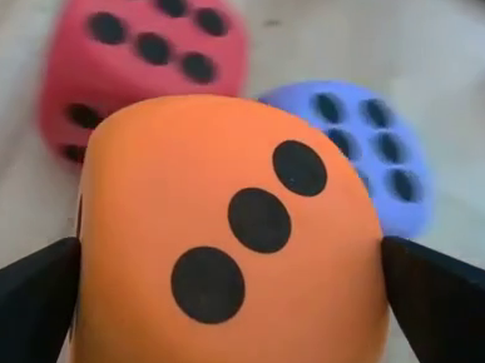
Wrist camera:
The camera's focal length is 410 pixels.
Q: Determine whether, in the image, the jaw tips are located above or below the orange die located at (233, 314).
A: In the image, the jaw tips are above the orange die located at (233, 314).
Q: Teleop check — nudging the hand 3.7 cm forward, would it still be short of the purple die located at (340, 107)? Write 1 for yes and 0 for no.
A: 1
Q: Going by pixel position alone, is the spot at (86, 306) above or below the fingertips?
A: In the image, the spot at (86, 306) is below the fingertips.
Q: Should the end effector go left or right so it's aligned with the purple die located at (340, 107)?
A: Pretty sure it's right.
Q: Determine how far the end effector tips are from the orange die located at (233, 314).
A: The fingertips are 2.5 cm from the orange die located at (233, 314).
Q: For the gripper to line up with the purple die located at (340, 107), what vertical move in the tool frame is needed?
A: About 2.5 cm up.
